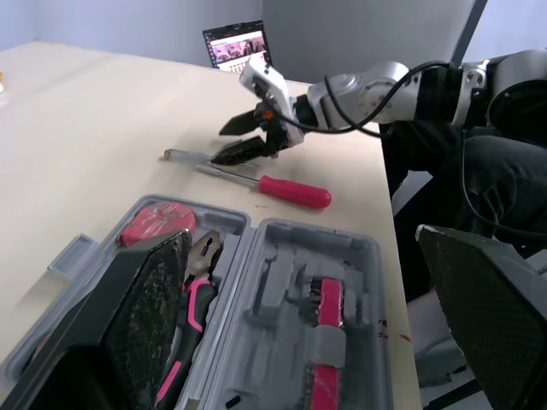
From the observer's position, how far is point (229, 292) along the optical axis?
255 mm

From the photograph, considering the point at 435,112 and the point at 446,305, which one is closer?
the point at 446,305

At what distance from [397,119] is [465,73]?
0.077 metres

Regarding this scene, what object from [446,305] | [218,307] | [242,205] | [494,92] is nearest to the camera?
[446,305]

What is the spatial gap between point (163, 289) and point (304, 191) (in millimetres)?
307

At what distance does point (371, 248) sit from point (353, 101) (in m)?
0.166

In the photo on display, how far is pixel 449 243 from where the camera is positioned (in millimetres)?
84

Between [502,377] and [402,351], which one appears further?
[402,351]

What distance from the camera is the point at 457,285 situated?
8.1 centimetres

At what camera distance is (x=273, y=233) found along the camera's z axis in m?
0.321

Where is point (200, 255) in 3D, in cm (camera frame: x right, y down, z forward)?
(-6.3, 4.2, 28.0)

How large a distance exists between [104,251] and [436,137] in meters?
0.794

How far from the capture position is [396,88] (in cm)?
33.6

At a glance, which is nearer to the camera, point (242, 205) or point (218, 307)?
point (218, 307)

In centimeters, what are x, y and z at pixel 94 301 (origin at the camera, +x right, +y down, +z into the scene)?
(-3.3, 1.8, 6.1)

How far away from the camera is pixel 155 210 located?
0.315 metres

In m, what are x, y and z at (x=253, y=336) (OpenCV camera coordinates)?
(-0.017, 0.096, 0.246)

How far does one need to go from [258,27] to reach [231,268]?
93.9cm

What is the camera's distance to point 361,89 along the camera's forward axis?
1.175 ft

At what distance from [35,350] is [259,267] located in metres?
0.164

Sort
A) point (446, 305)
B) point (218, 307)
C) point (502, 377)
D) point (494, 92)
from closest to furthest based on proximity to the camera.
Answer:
point (502, 377) → point (446, 305) → point (218, 307) → point (494, 92)

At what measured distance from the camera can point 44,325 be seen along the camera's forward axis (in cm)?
22.9

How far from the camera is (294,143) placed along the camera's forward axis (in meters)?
0.412
